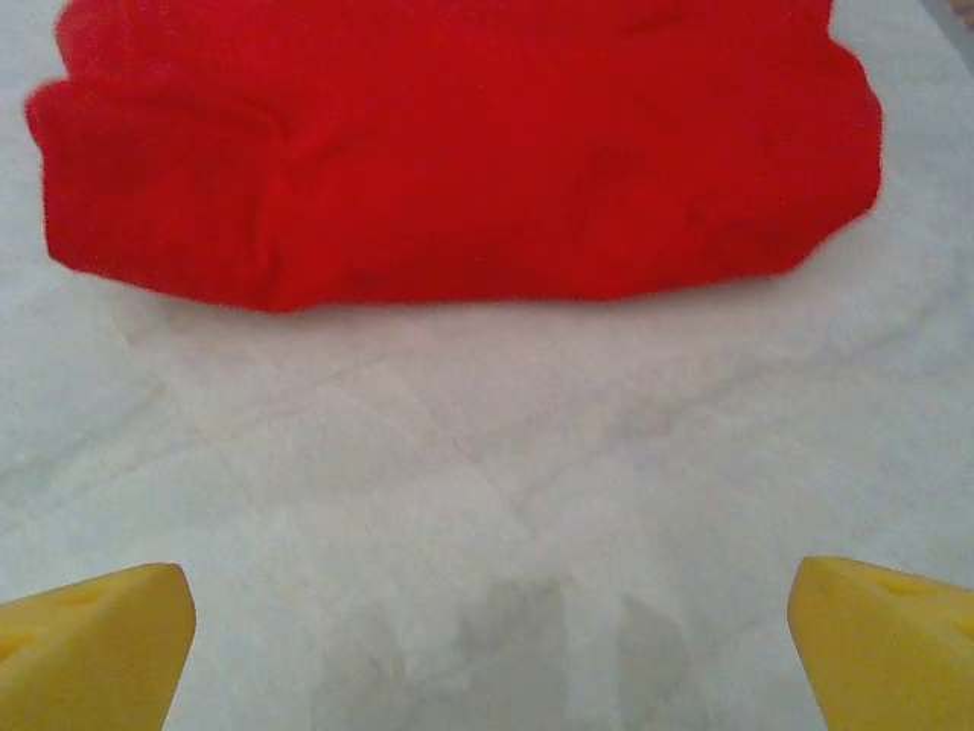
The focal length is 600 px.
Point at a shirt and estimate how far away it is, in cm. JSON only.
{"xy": [458, 153], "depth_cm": 16.4}
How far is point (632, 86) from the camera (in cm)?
16.7
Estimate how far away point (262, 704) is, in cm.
15.3
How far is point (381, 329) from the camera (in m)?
0.194
